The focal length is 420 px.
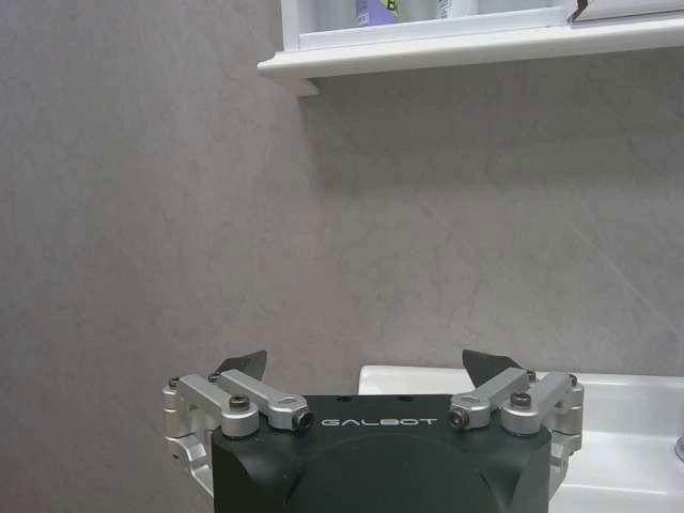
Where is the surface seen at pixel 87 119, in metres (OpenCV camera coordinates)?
(-0.348, -0.196, 0.568)

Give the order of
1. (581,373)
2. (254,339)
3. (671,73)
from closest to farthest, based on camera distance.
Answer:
(671,73)
(581,373)
(254,339)

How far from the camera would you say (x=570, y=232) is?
1.639ft

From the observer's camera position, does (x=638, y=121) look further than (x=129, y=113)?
No

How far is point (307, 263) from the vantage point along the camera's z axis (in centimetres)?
57.0

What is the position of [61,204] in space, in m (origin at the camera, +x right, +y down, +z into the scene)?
(-0.406, -0.084, 0.602)

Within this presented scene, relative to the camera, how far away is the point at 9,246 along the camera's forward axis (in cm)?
63.1

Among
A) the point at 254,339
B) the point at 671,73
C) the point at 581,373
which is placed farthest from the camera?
the point at 254,339

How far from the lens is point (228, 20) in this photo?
1.684ft

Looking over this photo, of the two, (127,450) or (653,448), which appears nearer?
(653,448)

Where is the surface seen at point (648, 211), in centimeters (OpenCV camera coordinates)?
(35.3, -6.0, 47.7)

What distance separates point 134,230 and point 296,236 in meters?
0.238

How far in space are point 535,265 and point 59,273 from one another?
67.7 centimetres

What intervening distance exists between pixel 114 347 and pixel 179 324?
4.70 inches

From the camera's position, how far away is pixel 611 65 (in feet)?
1.500

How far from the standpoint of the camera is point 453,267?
537mm

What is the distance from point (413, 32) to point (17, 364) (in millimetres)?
768

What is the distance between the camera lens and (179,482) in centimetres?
69.3

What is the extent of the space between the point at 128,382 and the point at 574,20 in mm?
737

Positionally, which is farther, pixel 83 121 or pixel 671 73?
pixel 83 121

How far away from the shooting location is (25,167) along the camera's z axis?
0.598 m

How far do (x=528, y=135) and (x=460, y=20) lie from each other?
0.542 feet

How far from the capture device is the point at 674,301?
1.608 ft
